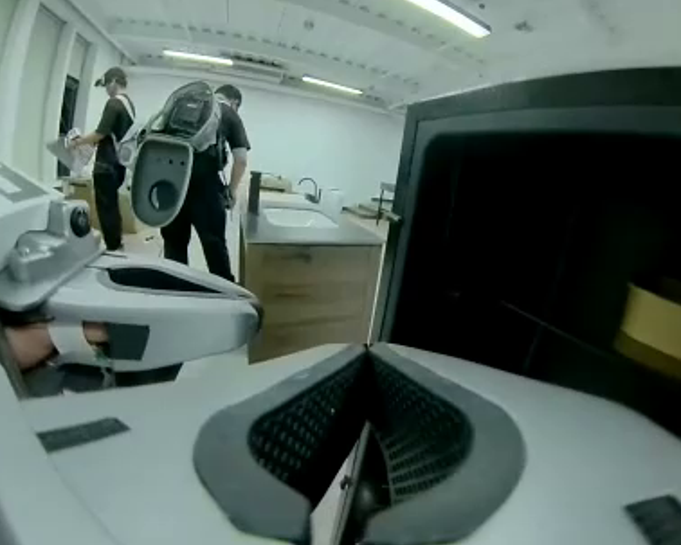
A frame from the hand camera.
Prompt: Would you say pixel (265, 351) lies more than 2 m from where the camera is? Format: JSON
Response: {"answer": false}

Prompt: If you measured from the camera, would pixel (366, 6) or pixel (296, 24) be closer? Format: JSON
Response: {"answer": "pixel (366, 6)"}

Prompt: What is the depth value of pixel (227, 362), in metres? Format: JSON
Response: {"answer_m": 1.36}

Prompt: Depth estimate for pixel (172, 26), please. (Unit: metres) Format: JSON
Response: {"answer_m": 2.75}

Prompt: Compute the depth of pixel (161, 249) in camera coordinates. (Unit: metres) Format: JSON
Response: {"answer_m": 2.57}

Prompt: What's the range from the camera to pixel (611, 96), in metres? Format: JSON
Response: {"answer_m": 0.07}

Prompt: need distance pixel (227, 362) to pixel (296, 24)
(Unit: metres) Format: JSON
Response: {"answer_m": 3.97}

